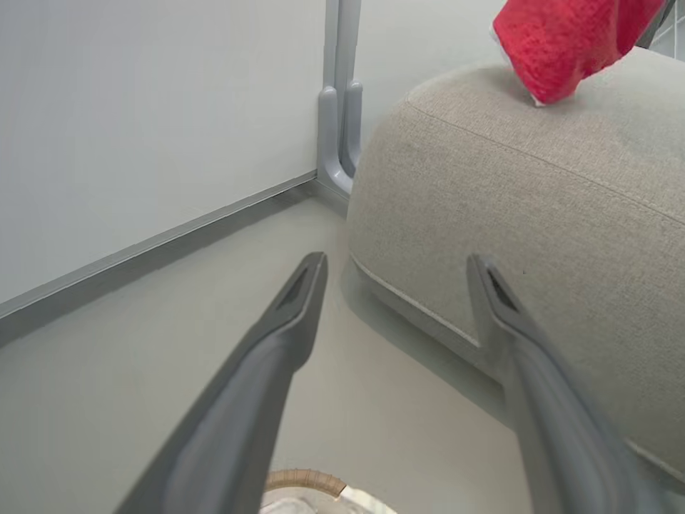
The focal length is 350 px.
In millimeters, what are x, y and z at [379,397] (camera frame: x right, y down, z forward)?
(51, 185, 461)

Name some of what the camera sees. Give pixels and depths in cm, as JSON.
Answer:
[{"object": "grey post", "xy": [337, 107], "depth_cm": 66.3}, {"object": "grey seat", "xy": [607, 215], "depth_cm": 25.8}]

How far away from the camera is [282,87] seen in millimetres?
551

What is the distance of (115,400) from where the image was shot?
438 millimetres

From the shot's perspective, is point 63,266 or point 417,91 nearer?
point 417,91

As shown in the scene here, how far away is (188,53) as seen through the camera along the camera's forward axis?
42.8 centimetres

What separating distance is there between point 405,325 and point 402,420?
0.482ft

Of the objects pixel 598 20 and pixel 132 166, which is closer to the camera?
pixel 598 20

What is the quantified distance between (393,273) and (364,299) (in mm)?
160

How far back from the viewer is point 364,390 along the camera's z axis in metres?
0.467

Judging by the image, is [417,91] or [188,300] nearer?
[417,91]

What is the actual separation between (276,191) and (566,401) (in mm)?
650

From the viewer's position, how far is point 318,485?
25.8cm

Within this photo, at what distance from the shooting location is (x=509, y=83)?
0.349 m

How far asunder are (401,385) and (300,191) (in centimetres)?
47.8

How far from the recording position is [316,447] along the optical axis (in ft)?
1.359

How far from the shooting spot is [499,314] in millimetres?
79

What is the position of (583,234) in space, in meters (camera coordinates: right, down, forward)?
(0.203, -0.019, 0.267)
